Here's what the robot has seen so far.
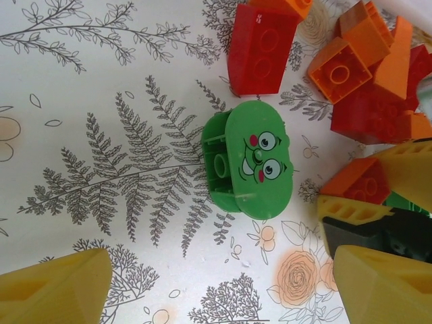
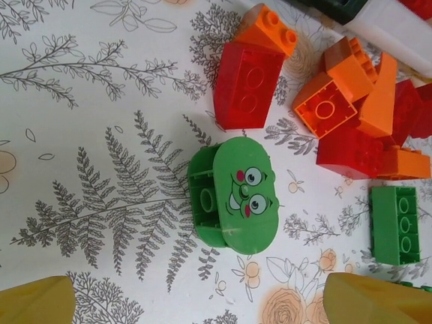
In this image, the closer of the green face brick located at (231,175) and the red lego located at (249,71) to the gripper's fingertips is the green face brick.
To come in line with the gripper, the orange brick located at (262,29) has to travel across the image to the left.
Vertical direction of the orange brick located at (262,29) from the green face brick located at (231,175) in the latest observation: up
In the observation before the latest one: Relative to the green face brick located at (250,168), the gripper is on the left.
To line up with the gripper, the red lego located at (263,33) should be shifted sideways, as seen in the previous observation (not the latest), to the left.
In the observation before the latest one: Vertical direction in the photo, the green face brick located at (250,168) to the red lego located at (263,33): up.
